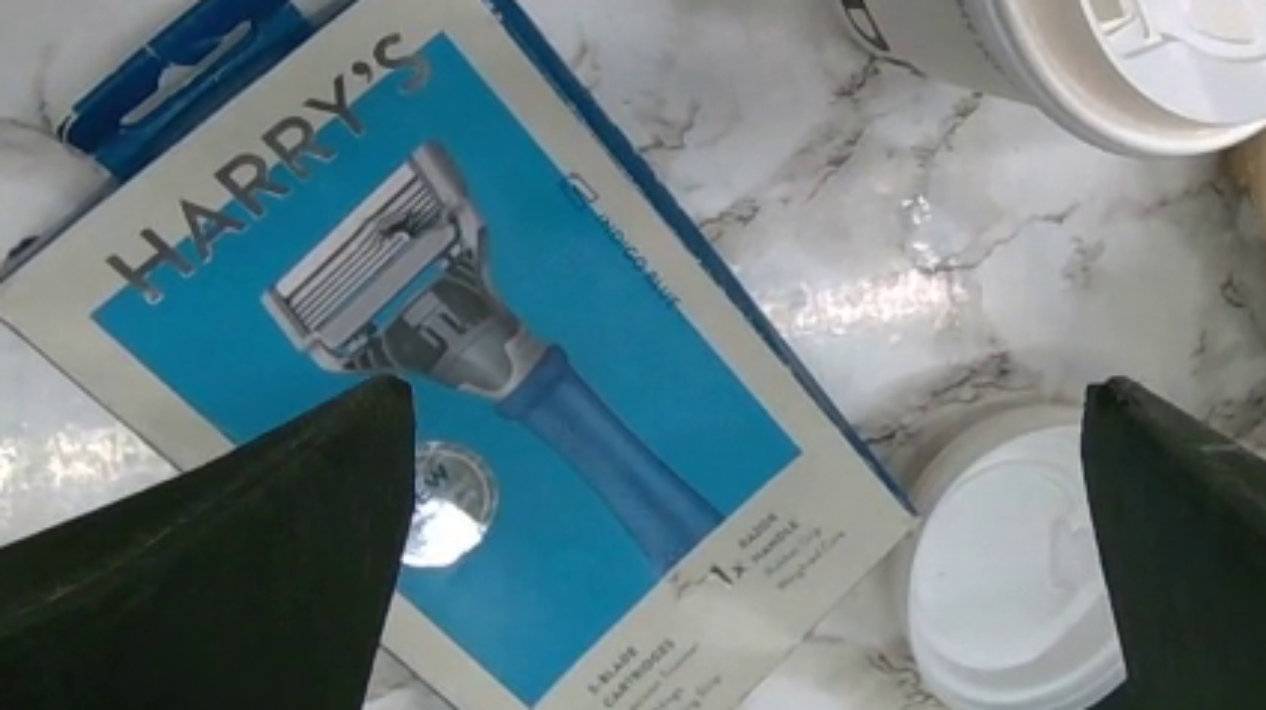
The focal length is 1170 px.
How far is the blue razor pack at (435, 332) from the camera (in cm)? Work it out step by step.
Physical size ≈ 20.3 cm
Edges: (147, 48), (772, 664)
Apparent size = √((772 − 147)² + (664 − 48)²) = 878 px
Depth = focal length × physical size / apparent size = 1170 × 20.3 / 878 = 27.1 cm
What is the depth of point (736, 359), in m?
0.28
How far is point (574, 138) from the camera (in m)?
0.26
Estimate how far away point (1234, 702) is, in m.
0.10
